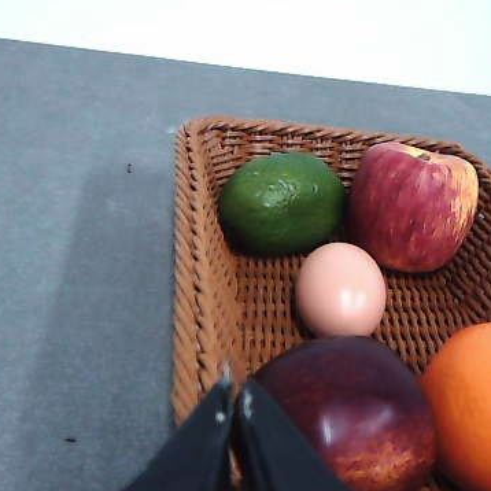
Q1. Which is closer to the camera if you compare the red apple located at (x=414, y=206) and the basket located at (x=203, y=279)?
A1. In this photo, of the red apple located at (x=414, y=206) and the basket located at (x=203, y=279), the one closer to the camera is the basket.

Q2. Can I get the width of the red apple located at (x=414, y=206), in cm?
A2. A grasp on the red apple located at (x=414, y=206) requires a jaw opening of about 6.8 cm.

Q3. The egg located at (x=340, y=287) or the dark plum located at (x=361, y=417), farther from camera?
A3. Between the egg located at (x=340, y=287) and the dark plum located at (x=361, y=417), the object deeper in the scene is the egg.

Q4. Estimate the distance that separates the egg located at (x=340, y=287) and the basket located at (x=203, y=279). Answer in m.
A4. The distance of the egg located at (x=340, y=287) from the basket located at (x=203, y=279) is about 0.072 m.

